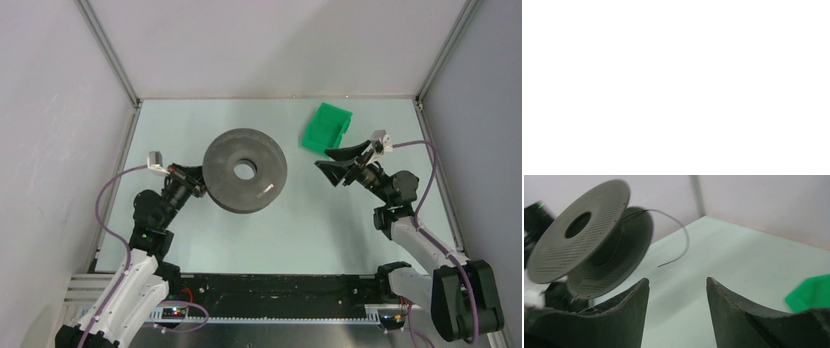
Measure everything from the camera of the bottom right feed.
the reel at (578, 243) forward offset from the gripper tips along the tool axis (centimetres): 7
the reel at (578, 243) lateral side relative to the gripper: left
